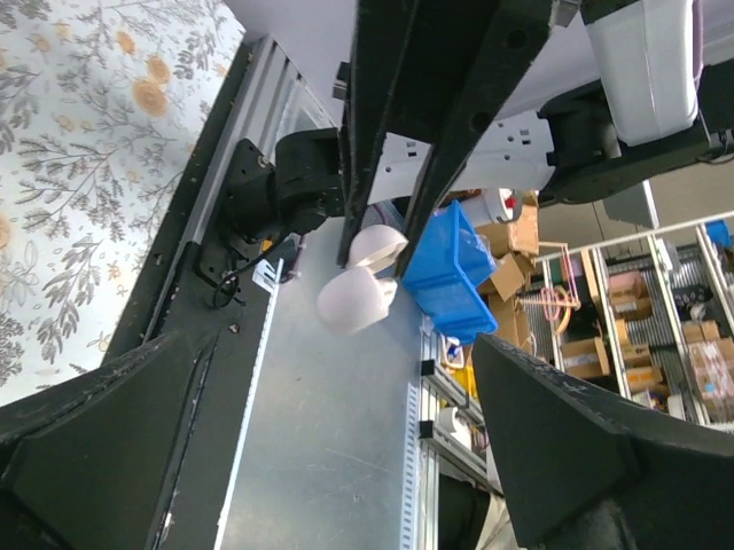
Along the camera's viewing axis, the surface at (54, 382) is 33.9 cm out.
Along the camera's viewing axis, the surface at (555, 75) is 68.1 cm out.
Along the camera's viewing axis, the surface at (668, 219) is 414.2 cm out.
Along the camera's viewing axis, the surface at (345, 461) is 62.0 cm out.
